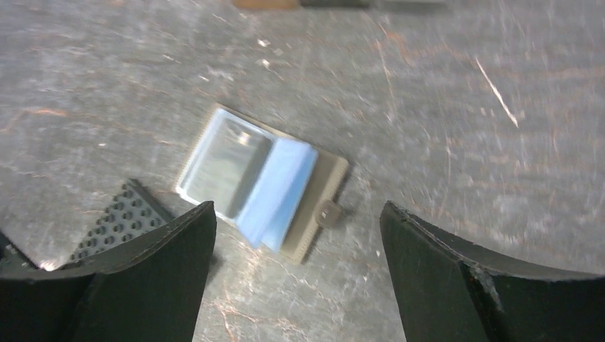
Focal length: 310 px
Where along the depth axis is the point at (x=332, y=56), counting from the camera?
In camera coordinates, the point at (x=332, y=56) has a depth of 30.8 cm.

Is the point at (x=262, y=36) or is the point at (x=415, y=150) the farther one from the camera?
In terms of distance to the camera, between the point at (x=262, y=36) and the point at (x=415, y=150) the larger belongs to the point at (x=262, y=36).

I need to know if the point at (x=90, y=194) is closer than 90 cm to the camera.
Yes.

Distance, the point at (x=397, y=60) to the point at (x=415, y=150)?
Taking depth into account, the point at (x=397, y=60) and the point at (x=415, y=150) are 9.0 cm apart.

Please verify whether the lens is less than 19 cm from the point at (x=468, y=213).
No.

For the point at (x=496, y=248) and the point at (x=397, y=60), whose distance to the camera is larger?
Depth comparison of the point at (x=496, y=248) and the point at (x=397, y=60): the farther is the point at (x=397, y=60).

